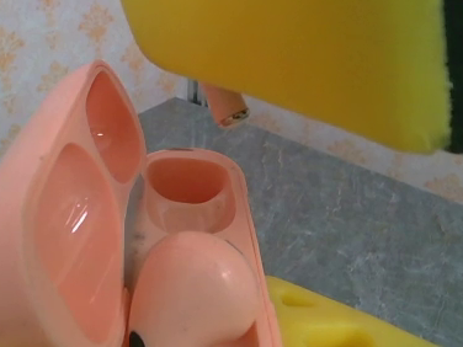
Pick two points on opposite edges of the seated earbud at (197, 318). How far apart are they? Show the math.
Physical span ≈ 1.5 cm
Opposite edges: (132, 296), (244, 334)
Apparent span = √((244 − 132)² + (334 − 296)²) = 118 px
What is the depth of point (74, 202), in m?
0.068
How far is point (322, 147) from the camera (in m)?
0.734
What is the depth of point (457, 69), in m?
0.043
